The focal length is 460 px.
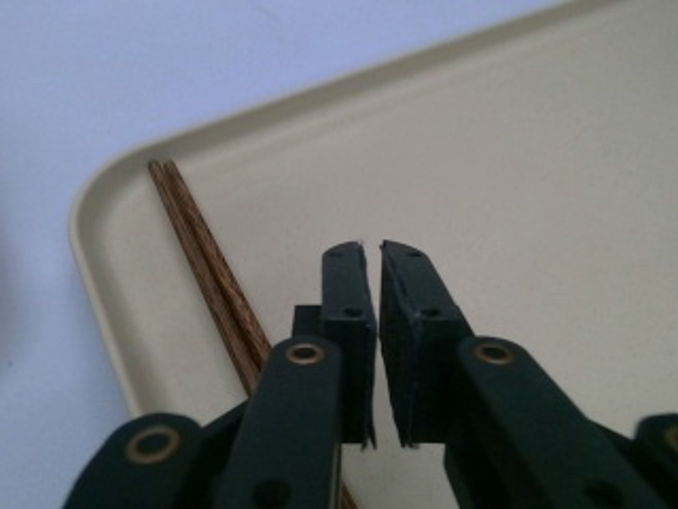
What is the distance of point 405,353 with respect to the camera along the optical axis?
79 millimetres

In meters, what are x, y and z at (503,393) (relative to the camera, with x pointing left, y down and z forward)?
(-0.022, 0.019, 0.062)

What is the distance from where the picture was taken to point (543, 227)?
0.168m

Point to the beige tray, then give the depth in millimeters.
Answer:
(562, 160), 189 millimeters

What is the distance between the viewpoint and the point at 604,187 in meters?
0.181

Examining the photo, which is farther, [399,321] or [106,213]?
[106,213]

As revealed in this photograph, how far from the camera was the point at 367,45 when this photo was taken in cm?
23.2

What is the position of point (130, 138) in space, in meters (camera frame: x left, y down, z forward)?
(0.086, -0.047, 0.185)

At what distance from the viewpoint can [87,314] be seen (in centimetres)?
14.0

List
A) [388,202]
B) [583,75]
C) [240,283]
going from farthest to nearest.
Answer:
[583,75], [388,202], [240,283]

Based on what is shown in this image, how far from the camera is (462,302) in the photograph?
0.148 m

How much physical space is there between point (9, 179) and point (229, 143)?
84mm

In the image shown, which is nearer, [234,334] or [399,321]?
[399,321]

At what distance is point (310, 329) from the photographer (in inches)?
3.30

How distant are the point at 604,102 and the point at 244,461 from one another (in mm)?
227

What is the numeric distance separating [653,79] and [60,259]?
0.270 metres

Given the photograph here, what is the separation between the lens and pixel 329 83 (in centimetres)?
19.3

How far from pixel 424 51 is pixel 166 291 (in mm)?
155
